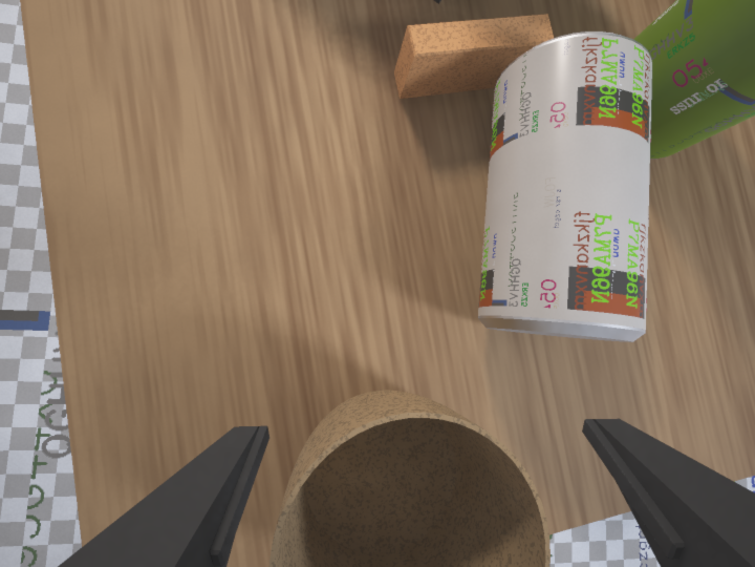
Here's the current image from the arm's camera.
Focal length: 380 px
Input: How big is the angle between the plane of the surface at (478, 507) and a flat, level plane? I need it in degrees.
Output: 84°.
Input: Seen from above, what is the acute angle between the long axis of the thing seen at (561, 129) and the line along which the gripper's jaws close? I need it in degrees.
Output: 83°.
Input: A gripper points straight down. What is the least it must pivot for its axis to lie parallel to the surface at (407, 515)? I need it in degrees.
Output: 90°.
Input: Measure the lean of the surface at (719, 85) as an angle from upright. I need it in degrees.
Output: 0°.
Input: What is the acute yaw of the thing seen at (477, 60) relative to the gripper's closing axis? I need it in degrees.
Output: 10°.
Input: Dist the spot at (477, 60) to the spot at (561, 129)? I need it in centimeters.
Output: 6.4 centimetres.
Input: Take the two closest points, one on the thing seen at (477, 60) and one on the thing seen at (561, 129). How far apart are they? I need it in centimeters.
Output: 0.9 centimetres.
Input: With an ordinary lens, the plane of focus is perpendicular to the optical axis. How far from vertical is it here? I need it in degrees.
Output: 80°.
